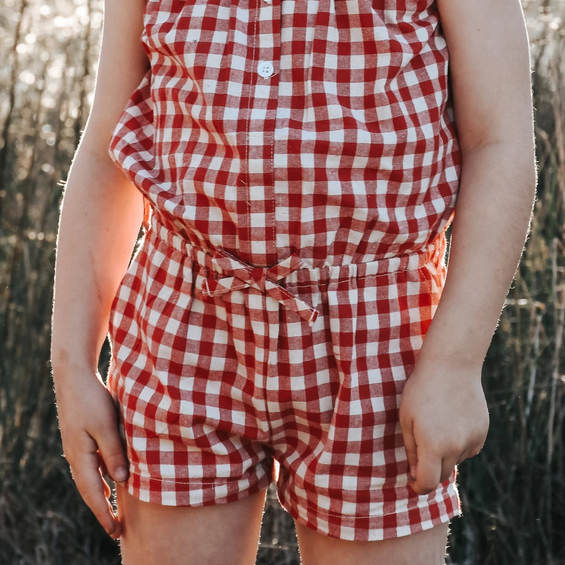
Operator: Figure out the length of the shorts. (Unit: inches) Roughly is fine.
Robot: about 11 inches
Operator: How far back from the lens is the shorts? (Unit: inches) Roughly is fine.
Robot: about 28 inches
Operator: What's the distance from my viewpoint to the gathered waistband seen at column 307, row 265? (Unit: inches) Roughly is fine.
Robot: about 28 inches
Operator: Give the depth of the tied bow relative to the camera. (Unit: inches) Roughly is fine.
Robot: about 28 inches
